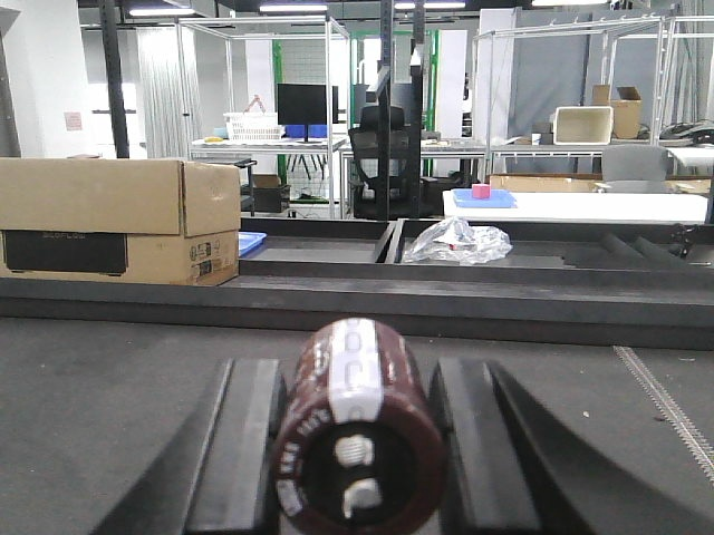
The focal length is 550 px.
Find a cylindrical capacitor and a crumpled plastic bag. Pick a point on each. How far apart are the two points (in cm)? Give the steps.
Cylindrical capacitor: pixel (359, 447), depth ≈ 8.8 cm
Crumpled plastic bag: pixel (457, 241), depth ≈ 152.0 cm
Difference across the image ≈ 28.4 cm
Depth difference = 152.0 - 8.8 = 143.2 cm
Distance = √(difference across the image² + depth difference²) = √(28.4² + 143.2²) = 146.0 cm
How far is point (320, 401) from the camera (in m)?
0.089
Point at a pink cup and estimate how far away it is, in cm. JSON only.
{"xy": [480, 193], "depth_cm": 209.5}
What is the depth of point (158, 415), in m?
0.705
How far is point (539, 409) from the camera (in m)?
0.091
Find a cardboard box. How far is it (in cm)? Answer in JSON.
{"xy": [113, 217], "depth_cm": 96.1}
